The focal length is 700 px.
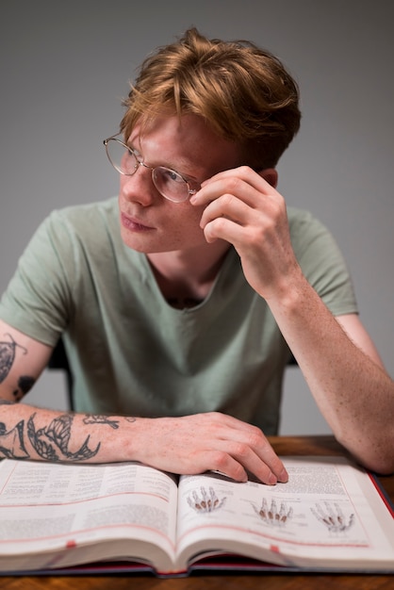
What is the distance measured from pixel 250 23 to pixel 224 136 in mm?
1404

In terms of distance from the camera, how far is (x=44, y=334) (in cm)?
146

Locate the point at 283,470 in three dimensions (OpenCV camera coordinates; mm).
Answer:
(139, 284, 1128)

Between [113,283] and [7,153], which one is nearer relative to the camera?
[113,283]

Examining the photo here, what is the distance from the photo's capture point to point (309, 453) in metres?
1.29

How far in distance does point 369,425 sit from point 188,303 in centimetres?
52

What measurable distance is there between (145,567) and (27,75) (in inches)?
82.9

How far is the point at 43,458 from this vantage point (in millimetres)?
1188

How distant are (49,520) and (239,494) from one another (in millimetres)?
278

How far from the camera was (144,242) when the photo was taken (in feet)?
4.51

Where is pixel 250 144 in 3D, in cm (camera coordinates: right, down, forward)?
(11, -30, 140)

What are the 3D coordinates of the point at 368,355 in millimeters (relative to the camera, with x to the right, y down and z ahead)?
(342, 121, 1396)

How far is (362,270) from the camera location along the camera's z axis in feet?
9.10

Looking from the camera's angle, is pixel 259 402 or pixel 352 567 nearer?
pixel 352 567

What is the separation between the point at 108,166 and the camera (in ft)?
8.69

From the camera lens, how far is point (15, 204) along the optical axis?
105 inches

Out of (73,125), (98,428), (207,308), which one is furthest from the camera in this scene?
(73,125)

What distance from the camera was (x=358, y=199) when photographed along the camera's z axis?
8.87 ft

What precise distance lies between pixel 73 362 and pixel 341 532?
876 mm

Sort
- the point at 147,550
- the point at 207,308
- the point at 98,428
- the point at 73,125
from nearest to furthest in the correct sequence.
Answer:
the point at 147,550 → the point at 98,428 → the point at 207,308 → the point at 73,125

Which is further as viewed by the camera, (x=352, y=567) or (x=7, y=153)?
(x=7, y=153)

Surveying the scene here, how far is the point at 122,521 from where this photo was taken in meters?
0.92

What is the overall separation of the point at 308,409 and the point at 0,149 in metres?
1.62
